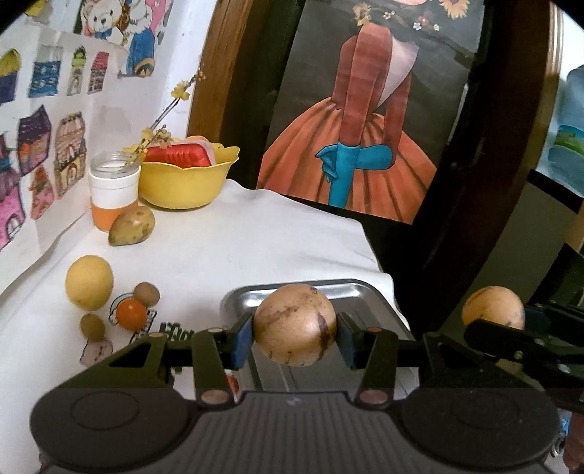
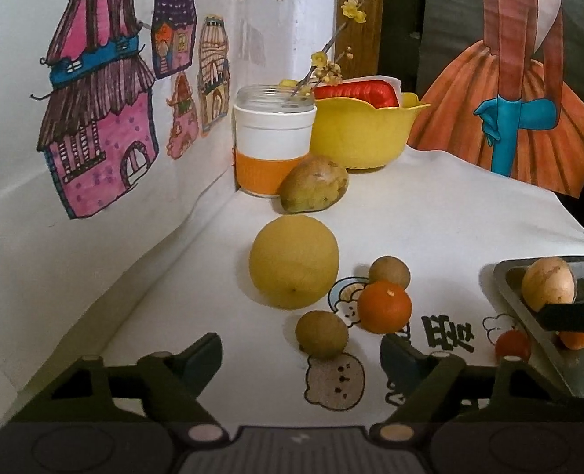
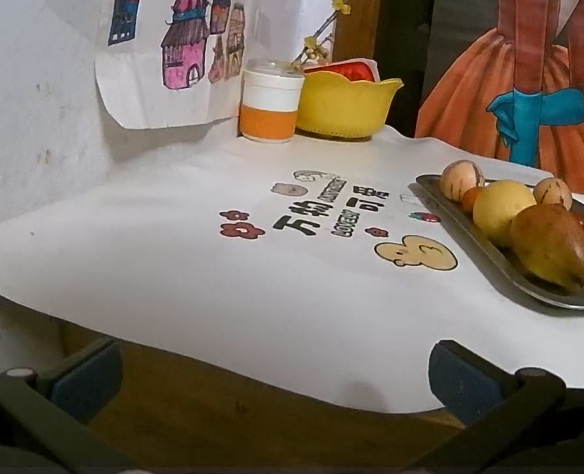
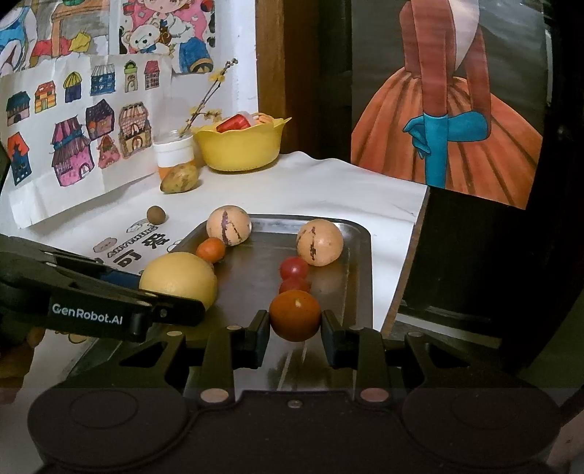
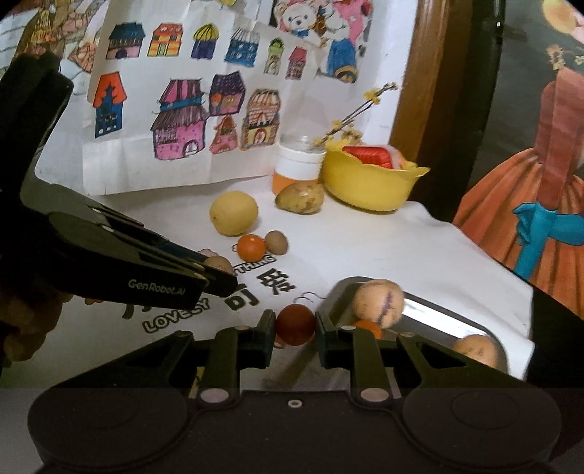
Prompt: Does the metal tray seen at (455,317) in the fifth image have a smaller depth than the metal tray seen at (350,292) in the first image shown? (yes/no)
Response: yes

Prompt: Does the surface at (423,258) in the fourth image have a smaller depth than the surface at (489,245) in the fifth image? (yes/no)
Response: no

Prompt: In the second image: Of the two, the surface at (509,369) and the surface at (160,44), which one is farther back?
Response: surface at (160,44)

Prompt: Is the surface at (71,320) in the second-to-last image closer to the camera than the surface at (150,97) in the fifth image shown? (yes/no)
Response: yes

